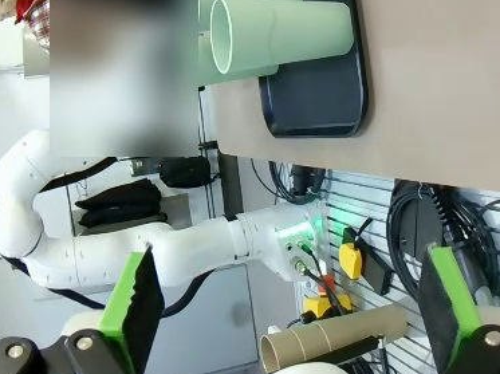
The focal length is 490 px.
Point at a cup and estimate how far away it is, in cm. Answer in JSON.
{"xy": [258, 34], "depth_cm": 51.4}
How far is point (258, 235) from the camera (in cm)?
104.4
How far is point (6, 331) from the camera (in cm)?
385.6
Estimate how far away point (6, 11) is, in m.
2.145
